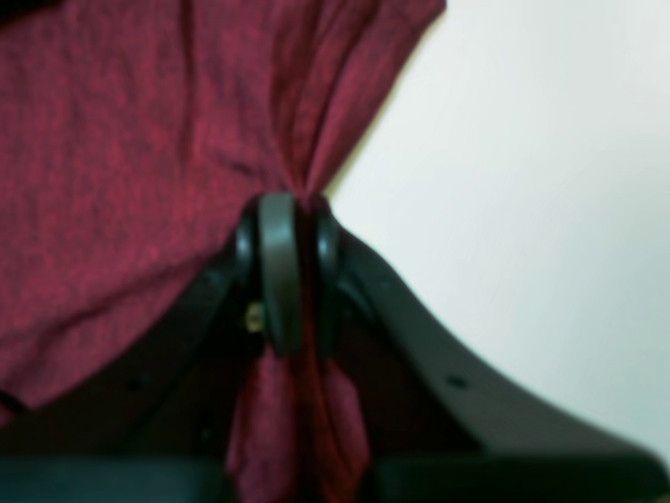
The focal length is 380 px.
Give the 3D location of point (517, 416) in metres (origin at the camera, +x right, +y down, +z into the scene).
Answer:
(0.024, 0.022, 0.053)

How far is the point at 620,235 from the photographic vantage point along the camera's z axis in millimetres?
136

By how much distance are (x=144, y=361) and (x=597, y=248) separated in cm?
14.1

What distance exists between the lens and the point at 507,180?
123 mm

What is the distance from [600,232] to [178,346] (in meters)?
0.136

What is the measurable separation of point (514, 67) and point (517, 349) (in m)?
0.090

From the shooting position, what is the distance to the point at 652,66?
0.125 meters

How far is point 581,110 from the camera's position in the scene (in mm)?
123

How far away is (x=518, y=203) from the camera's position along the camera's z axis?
0.410 ft

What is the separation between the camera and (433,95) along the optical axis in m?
0.112

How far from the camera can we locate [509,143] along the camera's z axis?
120 mm

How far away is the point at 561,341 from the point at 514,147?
0.232 ft

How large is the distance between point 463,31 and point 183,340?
0.109 m

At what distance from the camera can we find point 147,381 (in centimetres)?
5.6

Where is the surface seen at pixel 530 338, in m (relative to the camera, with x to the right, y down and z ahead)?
(0.067, 0.030, 0.138)

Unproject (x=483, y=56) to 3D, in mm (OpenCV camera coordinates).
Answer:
(42, -55, 113)

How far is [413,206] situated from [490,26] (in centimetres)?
5.4

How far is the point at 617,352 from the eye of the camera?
5.81 inches
